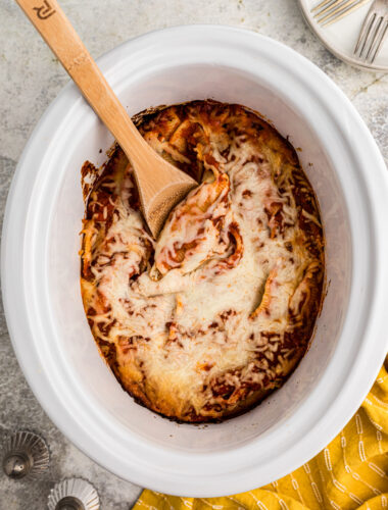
- Along the viewing direction, how far away is the baked pasta? Answer in a sentence.
- The baked pasta sits 54.5 cm from the camera.
- How far back from the lens is the spot at 198,336? Answer in a sentence.
- Relative to the camera, the spot at 198,336 sits at a depth of 54.3 cm.
- Judge whether the spot at 175,132 lies more than 100 cm away from the camera. Yes or no?
- No.
- Compute the depth of the spot at 217,432 in camera coordinates. Answer in a sentence.
- The image puts the spot at 217,432 at a depth of 54.4 cm.
- Determine whether the spot at 46,124 is positioned at a distance of less than 64 cm from the camera. Yes or no?
- Yes.
